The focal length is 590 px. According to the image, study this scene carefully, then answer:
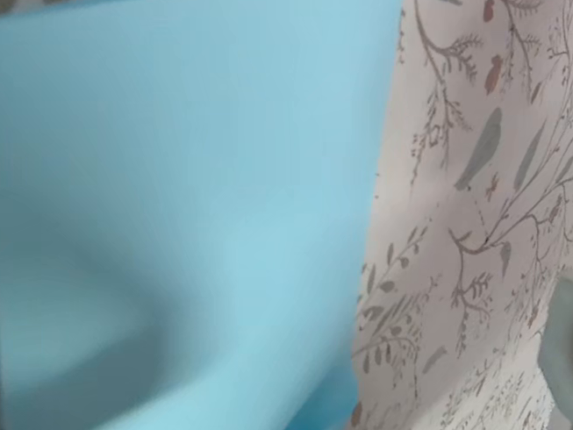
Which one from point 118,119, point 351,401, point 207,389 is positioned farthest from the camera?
point 351,401

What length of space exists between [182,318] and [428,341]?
146 mm

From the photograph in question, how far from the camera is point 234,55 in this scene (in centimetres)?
8.9

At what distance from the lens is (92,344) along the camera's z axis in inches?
3.30

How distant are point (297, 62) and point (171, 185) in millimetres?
32

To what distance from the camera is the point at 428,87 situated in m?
0.155

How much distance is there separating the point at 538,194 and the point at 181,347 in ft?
0.760

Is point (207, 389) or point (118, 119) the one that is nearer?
point (118, 119)

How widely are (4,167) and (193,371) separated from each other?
0.182ft

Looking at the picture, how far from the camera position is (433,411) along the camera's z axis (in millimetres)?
264

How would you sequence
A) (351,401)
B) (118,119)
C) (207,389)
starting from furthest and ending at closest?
(351,401) → (207,389) → (118,119)

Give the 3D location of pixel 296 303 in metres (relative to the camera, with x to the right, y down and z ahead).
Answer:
(0.000, 0.017, 0.130)

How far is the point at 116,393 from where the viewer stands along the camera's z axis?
3.61 inches

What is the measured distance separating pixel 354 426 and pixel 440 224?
0.210 ft

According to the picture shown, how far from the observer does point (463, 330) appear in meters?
0.261

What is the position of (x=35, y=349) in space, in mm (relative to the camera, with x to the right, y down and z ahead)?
(-34, 17, 76)

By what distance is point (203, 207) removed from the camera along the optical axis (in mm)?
94

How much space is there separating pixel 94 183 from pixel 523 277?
11.41 inches

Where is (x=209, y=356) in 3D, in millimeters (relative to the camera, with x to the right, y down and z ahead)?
(-15, 24, 110)

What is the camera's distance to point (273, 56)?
0.097 m

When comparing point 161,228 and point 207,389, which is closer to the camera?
point 161,228

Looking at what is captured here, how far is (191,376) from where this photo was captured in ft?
0.351
